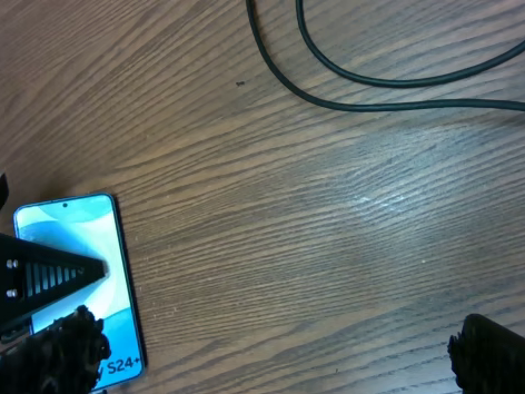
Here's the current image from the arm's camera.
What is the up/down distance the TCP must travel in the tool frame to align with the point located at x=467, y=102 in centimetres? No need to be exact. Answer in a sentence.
The gripper's vertical error to the point located at x=467, y=102, expressed in its own frame, is 3 cm up.

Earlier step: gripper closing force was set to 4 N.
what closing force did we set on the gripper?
It was set to 4 N.

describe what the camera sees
A wood-grain tabletop with a dark cable looping across the top right, a phone with a lit-looking blue and white front at the lower left, and black gripper parts at the edges.

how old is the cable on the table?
Can't tell from a photo.

